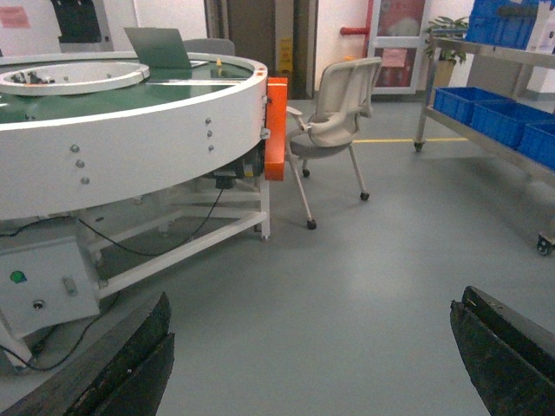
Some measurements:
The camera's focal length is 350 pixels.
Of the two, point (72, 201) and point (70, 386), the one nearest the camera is point (70, 386).
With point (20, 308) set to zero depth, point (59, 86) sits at 203 millimeters.
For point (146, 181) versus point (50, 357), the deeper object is point (50, 357).
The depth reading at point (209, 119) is 1103 millimeters.
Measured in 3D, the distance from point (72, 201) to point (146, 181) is 198 millimeters.
